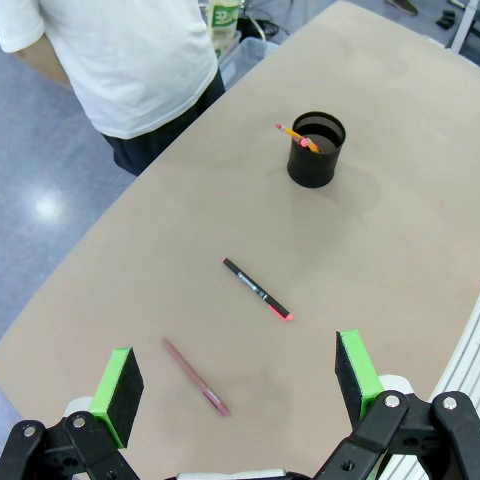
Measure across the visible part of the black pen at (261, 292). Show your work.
Real span ≈ 13.5 cm
Edges: (225, 258), (290, 320)
Span in the image = √((290 − 225)² + (320 − 258)²) = 90 px
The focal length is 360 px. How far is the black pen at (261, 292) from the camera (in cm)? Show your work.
Depth = focal length × real span / span in the image = 360 × 13.5 / 90 = 54.0 cm
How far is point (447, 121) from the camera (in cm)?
64.1
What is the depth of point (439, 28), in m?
2.175
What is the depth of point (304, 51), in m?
0.727
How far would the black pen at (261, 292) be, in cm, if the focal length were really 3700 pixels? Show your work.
Depth = focal length × real span / span in the image = 3700 × 13.5 / 90 = 555.0 cm
